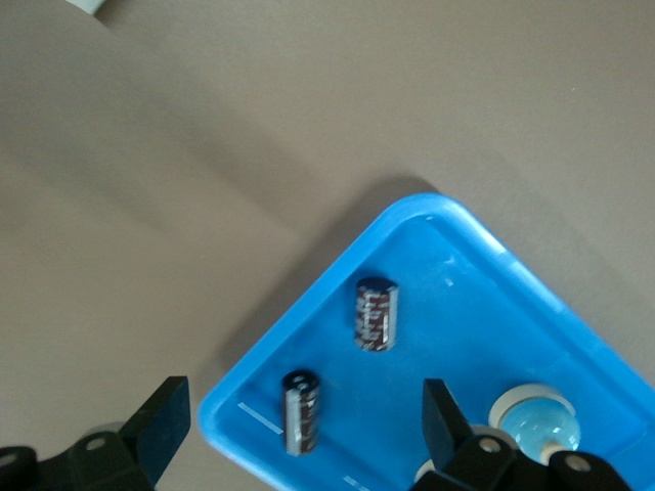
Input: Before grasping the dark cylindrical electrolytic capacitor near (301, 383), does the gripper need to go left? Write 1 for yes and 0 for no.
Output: 1
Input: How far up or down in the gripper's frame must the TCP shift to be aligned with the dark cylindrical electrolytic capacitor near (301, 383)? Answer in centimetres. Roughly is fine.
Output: Down: 5 cm.
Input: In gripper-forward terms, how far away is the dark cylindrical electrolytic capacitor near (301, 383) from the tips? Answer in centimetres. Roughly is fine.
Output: 14 cm.
